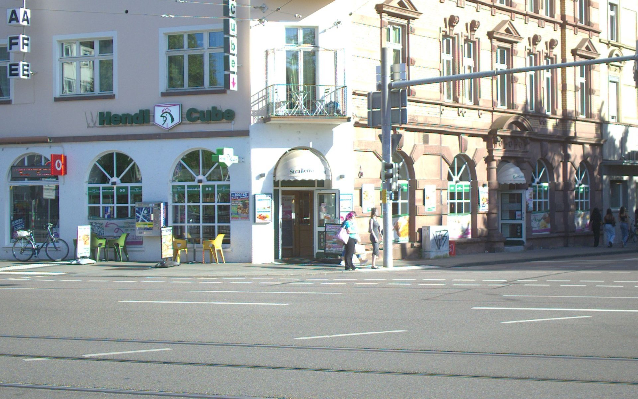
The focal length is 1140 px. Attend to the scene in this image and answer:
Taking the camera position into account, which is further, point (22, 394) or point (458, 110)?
point (458, 110)

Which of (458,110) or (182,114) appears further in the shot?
(458,110)

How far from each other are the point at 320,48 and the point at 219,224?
608 cm

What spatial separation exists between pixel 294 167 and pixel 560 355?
22.5 meters

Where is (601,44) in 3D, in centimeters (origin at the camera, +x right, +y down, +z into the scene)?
(1186, -626, 4739)

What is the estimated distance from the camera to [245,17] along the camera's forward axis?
1317 inches

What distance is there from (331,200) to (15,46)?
11753 millimetres

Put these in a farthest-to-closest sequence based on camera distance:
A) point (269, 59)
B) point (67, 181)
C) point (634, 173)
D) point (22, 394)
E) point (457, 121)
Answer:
point (634, 173), point (457, 121), point (67, 181), point (269, 59), point (22, 394)

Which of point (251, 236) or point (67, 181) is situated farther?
point (67, 181)

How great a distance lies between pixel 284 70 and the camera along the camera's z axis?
110ft

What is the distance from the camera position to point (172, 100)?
114 feet

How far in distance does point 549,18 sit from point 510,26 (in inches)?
131

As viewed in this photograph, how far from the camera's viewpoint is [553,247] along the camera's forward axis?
44.4 meters

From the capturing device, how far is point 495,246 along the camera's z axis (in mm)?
41007

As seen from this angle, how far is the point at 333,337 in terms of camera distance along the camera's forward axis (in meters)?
12.6

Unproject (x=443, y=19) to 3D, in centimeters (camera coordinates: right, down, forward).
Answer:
(425, -586, 3808)

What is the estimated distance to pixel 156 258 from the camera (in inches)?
1376

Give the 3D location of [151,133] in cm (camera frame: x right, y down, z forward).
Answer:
(-507, -190, 3494)

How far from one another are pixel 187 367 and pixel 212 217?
24153mm

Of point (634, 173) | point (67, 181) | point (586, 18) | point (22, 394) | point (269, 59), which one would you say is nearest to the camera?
point (22, 394)

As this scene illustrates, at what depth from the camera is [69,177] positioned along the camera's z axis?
35988mm

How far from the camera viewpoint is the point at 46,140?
3611cm

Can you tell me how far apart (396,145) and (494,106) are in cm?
931
